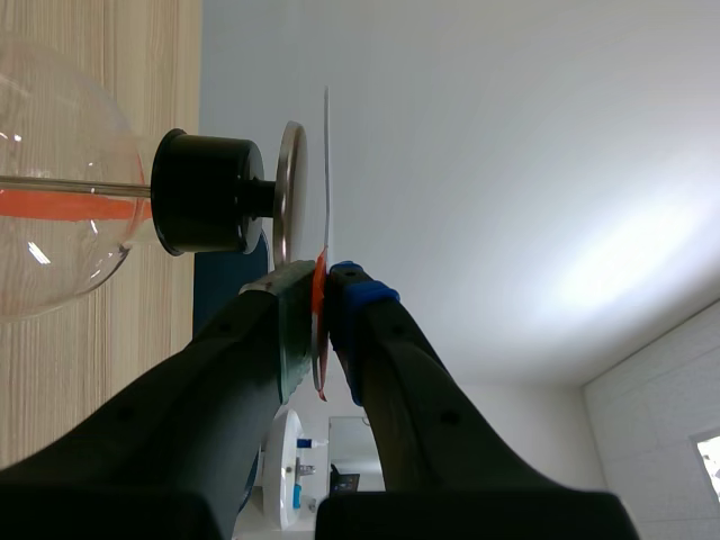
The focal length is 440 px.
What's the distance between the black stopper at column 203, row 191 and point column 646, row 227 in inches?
65.8
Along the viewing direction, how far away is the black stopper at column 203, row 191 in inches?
4.9
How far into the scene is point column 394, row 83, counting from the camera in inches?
40.9
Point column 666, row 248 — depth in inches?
61.4
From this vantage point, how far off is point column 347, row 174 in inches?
51.0
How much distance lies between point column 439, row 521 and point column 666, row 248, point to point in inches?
73.1
